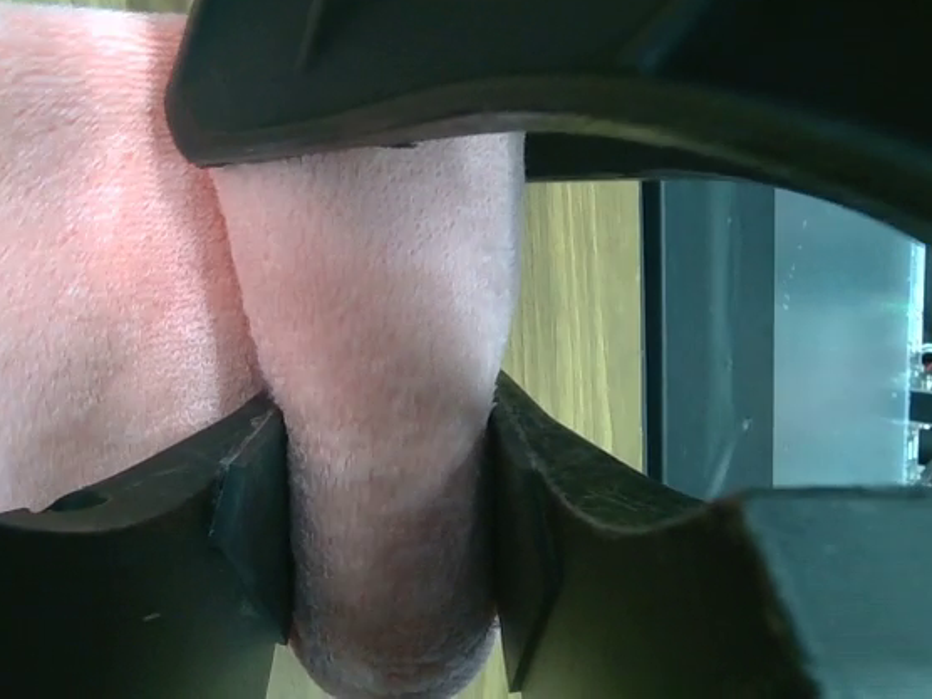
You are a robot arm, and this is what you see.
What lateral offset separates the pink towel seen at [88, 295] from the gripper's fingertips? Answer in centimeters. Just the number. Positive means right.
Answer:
-5.5
